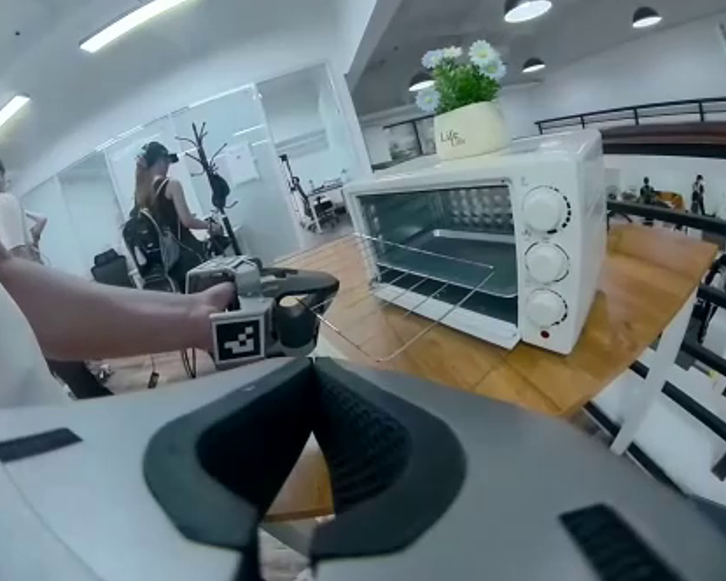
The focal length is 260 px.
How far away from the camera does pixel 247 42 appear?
1.907 m

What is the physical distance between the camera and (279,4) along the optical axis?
1735 millimetres

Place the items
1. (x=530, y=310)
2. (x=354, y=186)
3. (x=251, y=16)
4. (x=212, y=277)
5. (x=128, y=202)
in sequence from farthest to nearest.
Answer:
(x=128, y=202) → (x=251, y=16) → (x=354, y=186) → (x=530, y=310) → (x=212, y=277)

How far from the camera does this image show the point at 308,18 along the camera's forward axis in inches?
75.88

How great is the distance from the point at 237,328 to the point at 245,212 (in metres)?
3.024

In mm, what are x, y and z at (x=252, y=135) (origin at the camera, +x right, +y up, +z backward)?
(-1252, 1761, -2490)

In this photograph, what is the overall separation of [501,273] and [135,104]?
383.8cm

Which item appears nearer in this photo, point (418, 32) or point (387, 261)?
point (387, 261)

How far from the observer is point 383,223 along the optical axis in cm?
58.3

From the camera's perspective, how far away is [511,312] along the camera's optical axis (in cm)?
41.0

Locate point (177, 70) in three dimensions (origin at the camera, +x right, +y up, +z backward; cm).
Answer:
(-207.8, 242.9, -183.7)

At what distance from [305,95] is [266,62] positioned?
2.662 ft

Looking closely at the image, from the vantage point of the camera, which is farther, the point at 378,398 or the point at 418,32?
the point at 418,32

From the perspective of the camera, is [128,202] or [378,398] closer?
[378,398]

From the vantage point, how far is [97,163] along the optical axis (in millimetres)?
2140

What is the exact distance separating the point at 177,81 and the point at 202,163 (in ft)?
5.550

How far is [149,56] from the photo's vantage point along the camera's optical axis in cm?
161.2

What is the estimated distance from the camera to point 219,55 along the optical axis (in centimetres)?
189.5

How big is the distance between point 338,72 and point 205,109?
1.654 meters

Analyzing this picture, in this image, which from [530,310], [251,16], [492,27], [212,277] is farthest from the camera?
[492,27]

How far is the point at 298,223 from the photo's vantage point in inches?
121.61

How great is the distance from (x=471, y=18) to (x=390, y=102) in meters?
2.057

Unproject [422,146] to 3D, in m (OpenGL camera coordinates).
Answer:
(1.273, 2.798, -4.716)
